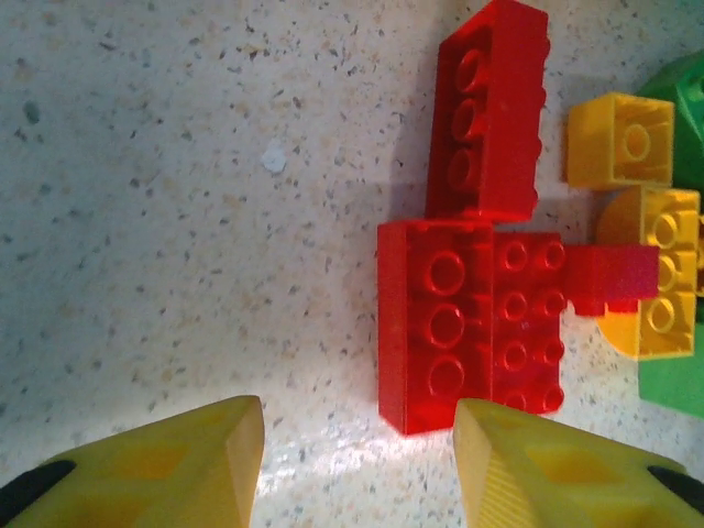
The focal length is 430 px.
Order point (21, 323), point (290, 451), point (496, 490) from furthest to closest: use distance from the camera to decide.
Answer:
1. point (290, 451)
2. point (21, 323)
3. point (496, 490)

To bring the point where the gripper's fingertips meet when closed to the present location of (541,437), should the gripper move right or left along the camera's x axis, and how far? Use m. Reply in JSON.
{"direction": "right", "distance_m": 0.030}

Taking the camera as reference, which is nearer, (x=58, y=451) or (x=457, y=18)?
(x=58, y=451)

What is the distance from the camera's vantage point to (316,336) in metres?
0.14

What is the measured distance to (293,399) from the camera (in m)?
0.14

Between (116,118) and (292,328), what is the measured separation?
3.10 inches

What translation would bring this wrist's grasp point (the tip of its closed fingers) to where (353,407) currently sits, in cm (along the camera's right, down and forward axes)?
(-0.1, 1.4, 5.1)

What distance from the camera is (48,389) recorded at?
0.11 metres

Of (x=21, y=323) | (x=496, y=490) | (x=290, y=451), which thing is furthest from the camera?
(x=290, y=451)

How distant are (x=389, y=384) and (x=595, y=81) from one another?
0.493 feet

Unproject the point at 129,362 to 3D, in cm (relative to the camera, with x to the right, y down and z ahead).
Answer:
(-6.3, 2.8, 12.0)

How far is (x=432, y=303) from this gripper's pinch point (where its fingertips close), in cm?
5.0

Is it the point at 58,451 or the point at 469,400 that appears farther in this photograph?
the point at 58,451

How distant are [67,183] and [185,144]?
0.106ft

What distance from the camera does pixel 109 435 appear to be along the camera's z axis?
0.390 ft

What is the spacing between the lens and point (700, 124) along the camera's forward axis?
0.17 metres

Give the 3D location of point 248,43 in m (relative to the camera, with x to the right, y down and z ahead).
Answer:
(-0.032, -0.067, 0.129)

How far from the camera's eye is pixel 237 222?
0.13 metres

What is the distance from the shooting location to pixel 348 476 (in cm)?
14.4

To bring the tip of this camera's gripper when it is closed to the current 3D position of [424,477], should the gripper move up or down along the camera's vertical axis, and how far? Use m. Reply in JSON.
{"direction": "down", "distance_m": 0.043}

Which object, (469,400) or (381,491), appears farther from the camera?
(381,491)

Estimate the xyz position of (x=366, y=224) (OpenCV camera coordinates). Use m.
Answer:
(0.005, -0.013, 0.144)

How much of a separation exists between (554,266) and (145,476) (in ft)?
0.42

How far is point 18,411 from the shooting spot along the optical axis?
0.367 ft

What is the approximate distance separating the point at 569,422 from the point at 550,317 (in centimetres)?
6.5

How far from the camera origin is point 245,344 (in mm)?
131

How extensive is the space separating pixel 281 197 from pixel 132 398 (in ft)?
0.24
